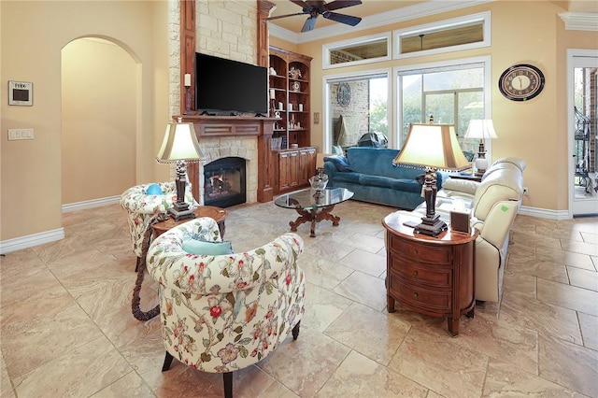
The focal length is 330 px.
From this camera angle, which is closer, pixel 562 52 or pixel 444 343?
pixel 444 343

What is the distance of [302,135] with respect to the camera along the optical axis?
7930mm

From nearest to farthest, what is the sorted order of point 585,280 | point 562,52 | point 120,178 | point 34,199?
point 585,280
point 34,199
point 562,52
point 120,178

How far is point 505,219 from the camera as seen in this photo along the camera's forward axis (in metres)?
2.20

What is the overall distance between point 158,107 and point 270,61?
3.12 meters

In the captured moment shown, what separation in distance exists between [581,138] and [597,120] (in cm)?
32

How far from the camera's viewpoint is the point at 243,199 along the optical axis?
5.86 metres

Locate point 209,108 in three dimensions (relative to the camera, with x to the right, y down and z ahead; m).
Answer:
(-1.32, -1.33, 4.81)

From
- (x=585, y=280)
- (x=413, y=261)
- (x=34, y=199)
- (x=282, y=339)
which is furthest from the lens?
(x=34, y=199)

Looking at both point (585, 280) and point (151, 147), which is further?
point (151, 147)

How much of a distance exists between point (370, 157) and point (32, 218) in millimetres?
4877

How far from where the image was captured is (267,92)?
224 inches

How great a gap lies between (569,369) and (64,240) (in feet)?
15.7

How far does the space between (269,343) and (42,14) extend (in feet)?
13.9

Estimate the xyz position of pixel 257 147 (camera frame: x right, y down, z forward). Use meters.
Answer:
(-0.75, -0.94, 5.90)

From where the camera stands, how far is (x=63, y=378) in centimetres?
174

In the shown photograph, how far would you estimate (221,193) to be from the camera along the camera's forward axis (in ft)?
18.2

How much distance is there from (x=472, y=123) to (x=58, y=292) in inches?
212

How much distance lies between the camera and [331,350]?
1955mm

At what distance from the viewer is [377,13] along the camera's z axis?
20.1ft

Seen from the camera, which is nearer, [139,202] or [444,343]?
[444,343]

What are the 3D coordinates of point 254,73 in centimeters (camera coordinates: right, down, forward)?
(-74, -209, 540)

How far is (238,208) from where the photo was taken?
5.50 metres
